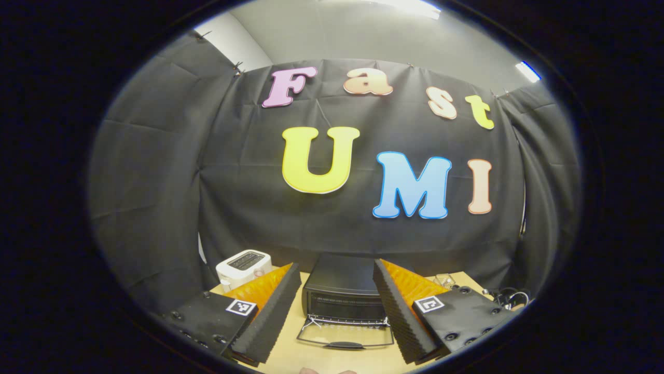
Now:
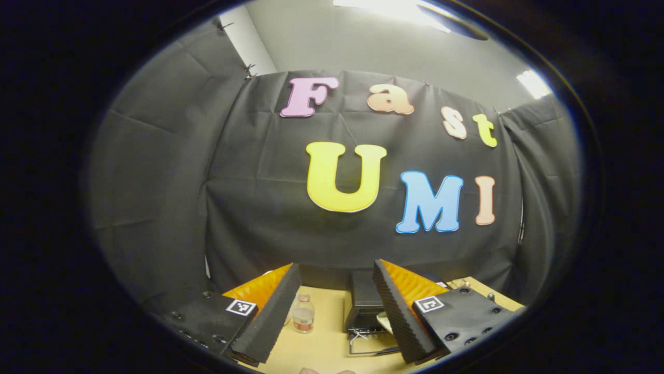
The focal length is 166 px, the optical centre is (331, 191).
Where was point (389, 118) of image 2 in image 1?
[365, 100]
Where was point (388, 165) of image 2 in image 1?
[364, 147]
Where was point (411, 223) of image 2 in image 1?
[390, 207]
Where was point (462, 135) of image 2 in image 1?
[452, 115]
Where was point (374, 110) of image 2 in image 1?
[350, 94]
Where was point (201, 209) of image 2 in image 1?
[194, 195]
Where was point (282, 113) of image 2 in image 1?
[264, 104]
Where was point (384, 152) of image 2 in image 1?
[357, 133]
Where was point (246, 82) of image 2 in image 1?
[234, 79]
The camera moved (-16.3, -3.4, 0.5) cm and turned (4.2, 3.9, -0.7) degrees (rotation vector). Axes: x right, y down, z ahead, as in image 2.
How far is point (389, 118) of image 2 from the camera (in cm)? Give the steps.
In image 1: (365, 100)
Lens distortion: too large to triangulate
Depth by eye ≈ 73.2 cm
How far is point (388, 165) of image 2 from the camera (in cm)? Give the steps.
In image 1: (364, 147)
Lens distortion: too large to triangulate
Depth by eye ≈ 71.2 cm
